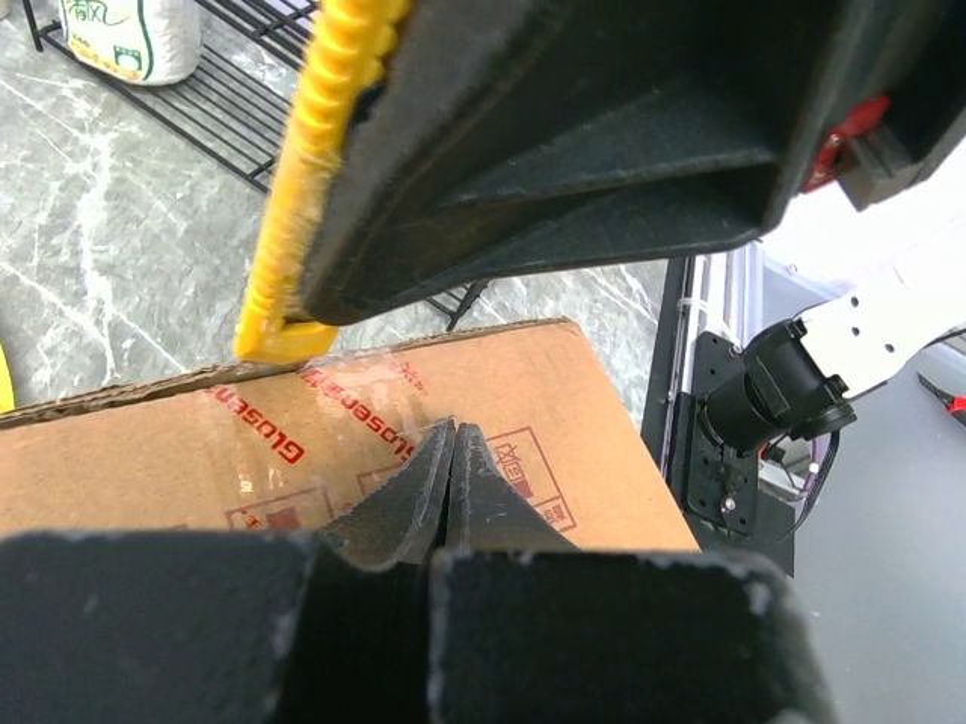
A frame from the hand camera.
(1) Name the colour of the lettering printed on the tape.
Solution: Red
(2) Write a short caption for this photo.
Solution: A robot gripper hovers over a taped cardboard box, with a black wire rack behind and a robot arm to the right.
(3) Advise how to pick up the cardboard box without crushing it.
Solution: Grip opposite sides gently and keep it level
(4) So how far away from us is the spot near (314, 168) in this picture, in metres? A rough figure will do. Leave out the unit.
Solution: 0.08
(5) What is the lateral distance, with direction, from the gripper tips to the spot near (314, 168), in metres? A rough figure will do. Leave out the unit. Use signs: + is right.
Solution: -0.02
